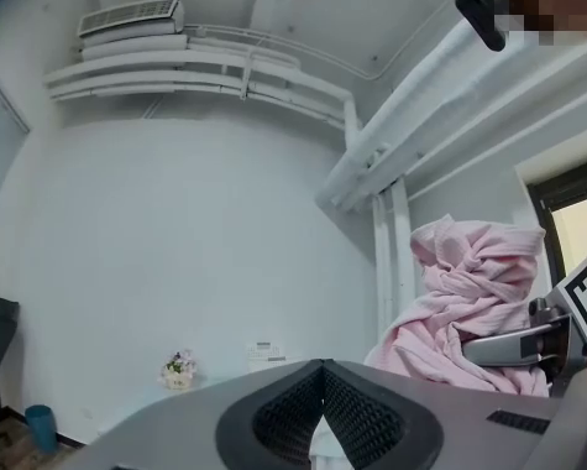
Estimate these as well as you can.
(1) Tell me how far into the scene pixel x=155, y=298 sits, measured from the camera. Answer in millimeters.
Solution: 941 mm
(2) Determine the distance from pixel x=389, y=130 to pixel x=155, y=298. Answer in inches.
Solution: 59.3 in
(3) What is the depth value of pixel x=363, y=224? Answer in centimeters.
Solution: 150.0 cm
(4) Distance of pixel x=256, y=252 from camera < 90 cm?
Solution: no
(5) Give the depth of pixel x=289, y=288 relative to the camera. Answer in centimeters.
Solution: 116.2 cm
